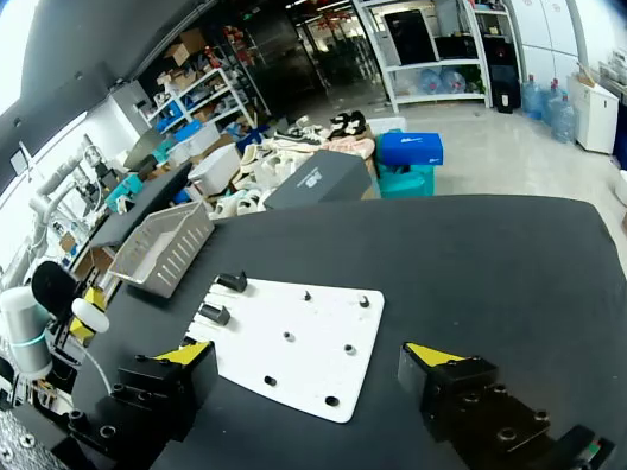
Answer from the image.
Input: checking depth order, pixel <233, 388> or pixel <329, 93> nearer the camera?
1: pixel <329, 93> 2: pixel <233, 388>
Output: 2
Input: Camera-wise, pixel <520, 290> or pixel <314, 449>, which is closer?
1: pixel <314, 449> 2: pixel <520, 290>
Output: 1
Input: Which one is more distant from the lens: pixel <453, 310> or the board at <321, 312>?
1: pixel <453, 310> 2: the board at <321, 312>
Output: 2
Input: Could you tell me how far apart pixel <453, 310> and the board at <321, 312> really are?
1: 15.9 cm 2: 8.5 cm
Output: 1
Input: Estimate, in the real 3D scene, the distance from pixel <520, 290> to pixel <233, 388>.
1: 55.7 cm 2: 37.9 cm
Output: 2
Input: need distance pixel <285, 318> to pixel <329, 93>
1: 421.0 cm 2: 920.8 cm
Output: 1
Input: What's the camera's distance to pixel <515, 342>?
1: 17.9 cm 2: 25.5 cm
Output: 1
